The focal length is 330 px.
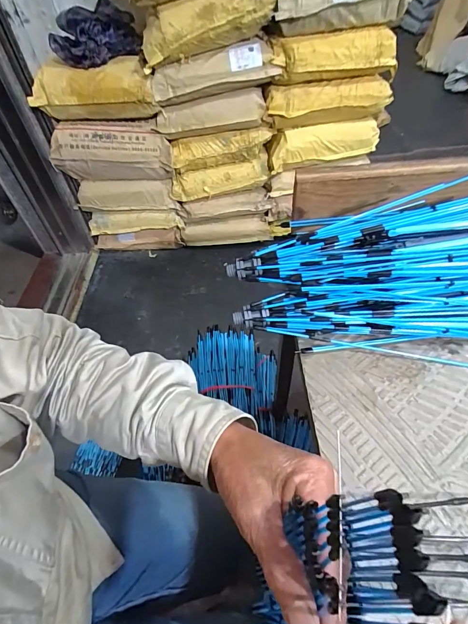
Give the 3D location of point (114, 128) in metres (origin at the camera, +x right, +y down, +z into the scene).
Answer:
(-0.443, -0.671, 1.147)

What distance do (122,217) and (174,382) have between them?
49.44 inches

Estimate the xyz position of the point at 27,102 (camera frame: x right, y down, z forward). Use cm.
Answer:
(-69.1, -70.1, 102.2)

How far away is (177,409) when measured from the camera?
10.27 inches

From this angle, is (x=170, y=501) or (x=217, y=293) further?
(x=217, y=293)

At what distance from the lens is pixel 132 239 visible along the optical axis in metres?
1.501

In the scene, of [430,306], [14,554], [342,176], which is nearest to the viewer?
[14,554]

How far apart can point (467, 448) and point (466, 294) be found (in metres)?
0.142

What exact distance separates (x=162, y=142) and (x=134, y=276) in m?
0.570

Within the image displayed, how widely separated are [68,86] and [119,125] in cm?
18.8

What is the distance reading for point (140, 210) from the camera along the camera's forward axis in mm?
1362

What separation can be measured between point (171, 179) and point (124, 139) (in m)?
0.224

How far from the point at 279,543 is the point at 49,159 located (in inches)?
55.38

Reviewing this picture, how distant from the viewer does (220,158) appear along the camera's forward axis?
126.4 centimetres

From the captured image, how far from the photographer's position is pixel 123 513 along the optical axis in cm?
45.1

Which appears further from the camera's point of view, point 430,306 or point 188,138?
point 188,138

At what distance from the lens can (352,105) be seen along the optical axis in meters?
1.138

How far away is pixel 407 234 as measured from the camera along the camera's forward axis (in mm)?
327

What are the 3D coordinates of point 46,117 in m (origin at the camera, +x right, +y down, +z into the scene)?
(-0.660, -0.684, 1.083)

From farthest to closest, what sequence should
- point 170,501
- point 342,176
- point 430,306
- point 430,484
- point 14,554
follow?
point 170,501
point 342,176
point 430,306
point 430,484
point 14,554

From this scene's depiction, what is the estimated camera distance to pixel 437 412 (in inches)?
12.30

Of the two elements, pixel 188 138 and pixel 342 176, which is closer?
pixel 342 176

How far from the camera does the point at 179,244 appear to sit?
1.517m
